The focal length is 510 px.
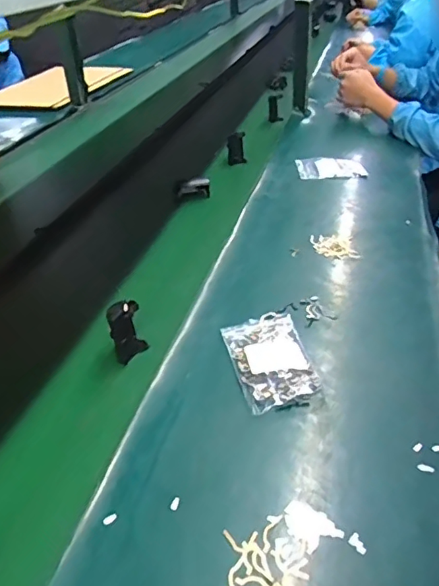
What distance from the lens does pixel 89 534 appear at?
47.1 centimetres

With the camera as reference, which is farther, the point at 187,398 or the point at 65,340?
the point at 65,340

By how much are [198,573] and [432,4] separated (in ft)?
5.25

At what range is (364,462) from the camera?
524 millimetres

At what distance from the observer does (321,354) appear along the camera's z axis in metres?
0.65

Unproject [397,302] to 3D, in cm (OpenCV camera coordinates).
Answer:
(26.2, 1.4, 73.8)

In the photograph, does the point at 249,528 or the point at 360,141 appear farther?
the point at 360,141

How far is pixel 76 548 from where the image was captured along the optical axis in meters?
0.46

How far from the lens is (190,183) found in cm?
100.8

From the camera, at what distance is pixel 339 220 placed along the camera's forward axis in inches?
37.03

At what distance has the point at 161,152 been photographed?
6.095 feet

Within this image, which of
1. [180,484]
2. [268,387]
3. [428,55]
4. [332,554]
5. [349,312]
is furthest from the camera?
[428,55]

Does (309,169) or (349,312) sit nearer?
(349,312)

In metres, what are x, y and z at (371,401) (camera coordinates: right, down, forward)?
(0.178, 0.126, 0.596)

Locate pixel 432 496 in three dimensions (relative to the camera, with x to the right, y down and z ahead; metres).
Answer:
(0.206, 0.196, 0.495)

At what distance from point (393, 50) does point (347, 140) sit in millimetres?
683

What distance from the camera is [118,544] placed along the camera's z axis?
1.522ft

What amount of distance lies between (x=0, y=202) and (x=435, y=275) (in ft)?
3.15

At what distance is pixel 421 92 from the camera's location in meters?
1.56

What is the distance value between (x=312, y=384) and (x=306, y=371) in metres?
0.02

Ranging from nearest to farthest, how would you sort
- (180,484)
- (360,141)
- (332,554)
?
(332,554)
(180,484)
(360,141)

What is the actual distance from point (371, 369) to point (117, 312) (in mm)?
326

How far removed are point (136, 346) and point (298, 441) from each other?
24.2 centimetres
